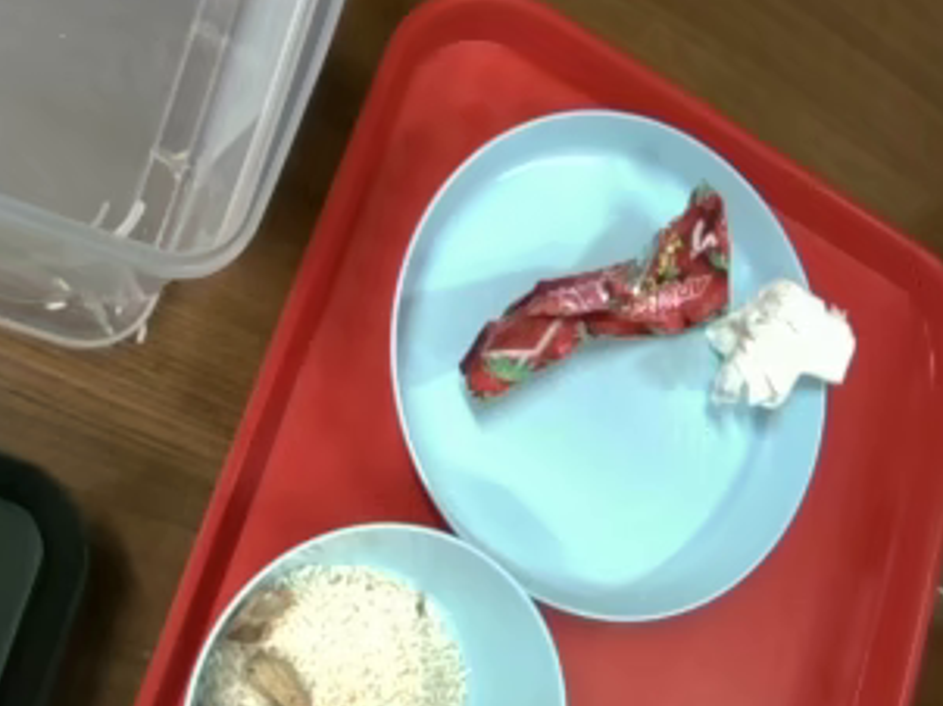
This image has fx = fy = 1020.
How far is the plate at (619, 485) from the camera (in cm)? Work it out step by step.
Real size ≈ 18.4 cm
Edges: (564, 117), (646, 620)
Size in the image = √((646 − 564)² + (620 − 117)²) = 510 px
Depth = focal length × real size / size in the image = 1020 × 18.4 / 510 = 36.8 cm
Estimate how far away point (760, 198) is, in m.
0.387
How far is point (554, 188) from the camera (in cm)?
37.4
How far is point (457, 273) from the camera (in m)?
0.358
